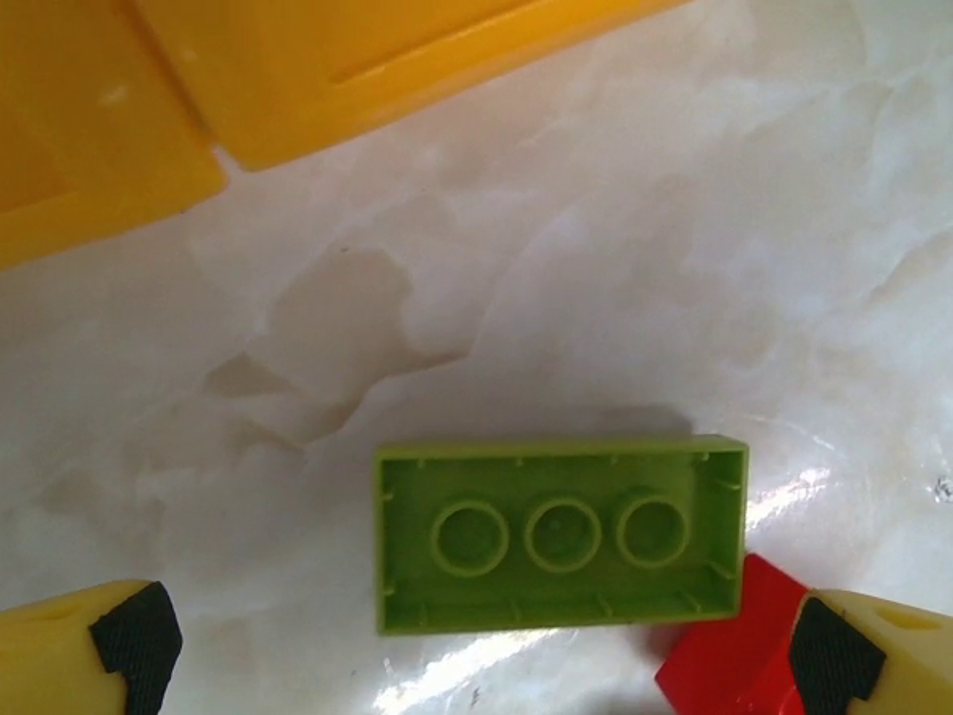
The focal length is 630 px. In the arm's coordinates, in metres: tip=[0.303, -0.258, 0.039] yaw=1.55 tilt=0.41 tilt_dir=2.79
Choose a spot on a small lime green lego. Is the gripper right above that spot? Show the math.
Small lime green lego: pixel (530, 533)
Where the gripper would land: (469, 581)
Error right in the picture ≈ 0.011 m
Error up in the picture ≈ 0.008 m
Picture right, in the arm's axes = (cos(yaw), sin(yaw)) = (cos(1.55), sin(1.55)) = (0.021, 1.000)
Picture up, in the arm's axes = (-sin(yaw), cos(yaw)) = (-1.000, 0.021)
Move = error right × picture right + error up × picture up = 0.011 × (0.021, 1.000) + 0.008 × (-1.000, 0.021) = (-0.008, 0.011) m
Goal = tip + move = (0.303, -0.258) + (-0.008, 0.011) = (0.295, -0.247) m
Distance to move = √((-0.008)² + 0.011²) = 0.014 m
Lined up (within 0.02 m)? 0.014 < 0.02, so yes
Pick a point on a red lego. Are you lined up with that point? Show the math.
Red lego: pixel (727, 682)
Where the gripper would land: (469, 581)
Error right in the picture ≈ 0.044 m
Error up in the picture ≈ -0.018 m
Picture right, in the arm's axes = (cos(yaw), sin(yaw)) = (cos(1.55), sin(1.55)) = (0.021, 1.000)
Picture up, in the arm's axes = (-sin(yaw), cos(yaw)) = (-1.000, 0.021)
Move = error right × picture right + error up × picture up = 0.044 × (0.021, 1.000) + (-0.018) × (-1.000, 0.021) = (0.019, 0.044) m
Goal = tip + move = (0.303, -0.258) + (0.019, 0.044) = (0.322, -0.214) m
Distance to move = √(0.019² + 0.044²) = 0.048 m
Lined up (within 0.02 m)? 0.048 ≥ 0.02, so no
